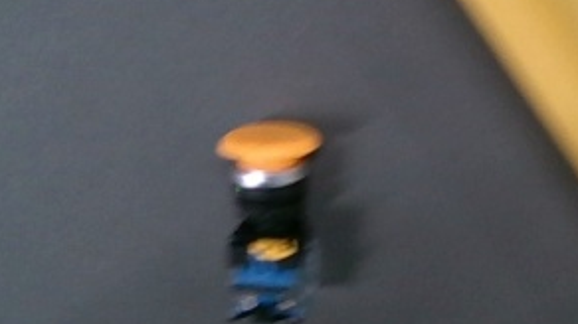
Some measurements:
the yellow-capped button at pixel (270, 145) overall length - 4 centimetres
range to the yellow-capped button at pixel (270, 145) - 30 centimetres
